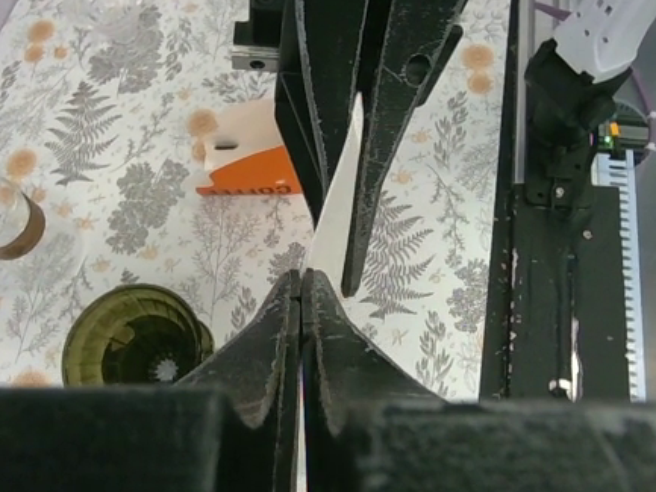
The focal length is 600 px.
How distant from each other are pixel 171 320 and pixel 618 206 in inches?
19.20

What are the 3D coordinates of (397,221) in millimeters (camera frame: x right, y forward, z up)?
(78, 672, 28)

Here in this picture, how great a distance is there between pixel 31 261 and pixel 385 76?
0.638 m

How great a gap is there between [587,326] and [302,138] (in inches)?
19.36

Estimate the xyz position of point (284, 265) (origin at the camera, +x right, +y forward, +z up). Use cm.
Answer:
(-4.9, 66.4, -2.1)

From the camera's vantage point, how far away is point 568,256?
63.8cm

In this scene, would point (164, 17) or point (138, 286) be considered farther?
point (164, 17)

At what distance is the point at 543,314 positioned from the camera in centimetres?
62.0

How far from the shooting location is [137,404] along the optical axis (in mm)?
34

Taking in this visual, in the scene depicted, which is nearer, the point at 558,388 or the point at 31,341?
the point at 558,388

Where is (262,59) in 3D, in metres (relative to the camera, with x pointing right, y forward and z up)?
(-0.025, 0.222, 0.071)

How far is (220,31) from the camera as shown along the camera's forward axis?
788 millimetres

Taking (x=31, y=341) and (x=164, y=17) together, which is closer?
(x=31, y=341)

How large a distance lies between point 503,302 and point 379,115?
492mm

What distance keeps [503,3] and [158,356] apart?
2.020 ft

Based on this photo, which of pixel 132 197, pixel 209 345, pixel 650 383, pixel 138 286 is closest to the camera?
pixel 138 286

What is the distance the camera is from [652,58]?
2.351 feet

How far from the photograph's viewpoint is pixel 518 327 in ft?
2.028

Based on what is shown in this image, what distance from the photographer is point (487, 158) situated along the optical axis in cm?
69.0

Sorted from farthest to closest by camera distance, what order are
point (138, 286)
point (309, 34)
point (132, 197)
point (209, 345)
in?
1. point (132, 197)
2. point (209, 345)
3. point (138, 286)
4. point (309, 34)

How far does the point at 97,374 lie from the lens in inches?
17.87

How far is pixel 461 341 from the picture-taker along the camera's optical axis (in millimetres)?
621

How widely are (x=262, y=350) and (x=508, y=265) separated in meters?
0.588
